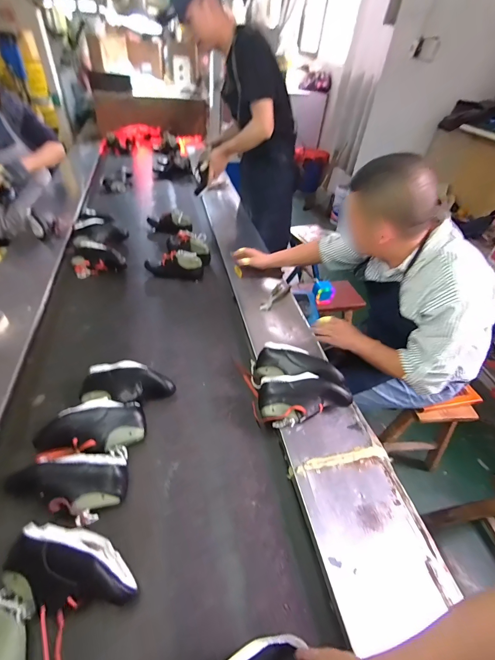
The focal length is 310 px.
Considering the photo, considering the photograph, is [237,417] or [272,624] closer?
[272,624]

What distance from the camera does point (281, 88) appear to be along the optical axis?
1.314m

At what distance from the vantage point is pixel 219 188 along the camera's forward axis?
1972mm

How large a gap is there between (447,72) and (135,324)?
2171 millimetres

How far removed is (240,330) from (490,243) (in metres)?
1.621

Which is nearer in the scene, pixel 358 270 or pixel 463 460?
pixel 358 270

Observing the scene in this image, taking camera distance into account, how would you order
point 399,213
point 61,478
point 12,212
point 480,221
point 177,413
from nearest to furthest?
point 61,478 < point 399,213 < point 177,413 < point 12,212 < point 480,221

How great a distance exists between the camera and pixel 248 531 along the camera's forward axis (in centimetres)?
63.5

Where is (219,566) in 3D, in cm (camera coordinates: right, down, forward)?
(-5.5, 46.8, 58.6)

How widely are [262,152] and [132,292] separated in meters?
0.904

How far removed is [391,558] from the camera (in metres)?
0.595

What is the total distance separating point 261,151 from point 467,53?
1.278 meters

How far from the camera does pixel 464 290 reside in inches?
33.14

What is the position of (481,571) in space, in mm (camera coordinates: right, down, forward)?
(926, 960, 1196)

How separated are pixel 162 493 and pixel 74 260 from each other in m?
1.048

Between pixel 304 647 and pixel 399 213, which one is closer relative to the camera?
pixel 304 647

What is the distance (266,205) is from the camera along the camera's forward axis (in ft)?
5.299

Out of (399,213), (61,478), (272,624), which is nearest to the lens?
(272,624)

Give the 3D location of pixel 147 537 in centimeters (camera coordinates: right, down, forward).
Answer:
(-20.7, 42.9, 61.1)

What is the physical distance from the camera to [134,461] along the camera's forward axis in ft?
2.341

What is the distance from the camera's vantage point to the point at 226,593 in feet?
1.829

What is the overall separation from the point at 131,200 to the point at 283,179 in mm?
919

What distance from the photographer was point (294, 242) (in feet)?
6.691
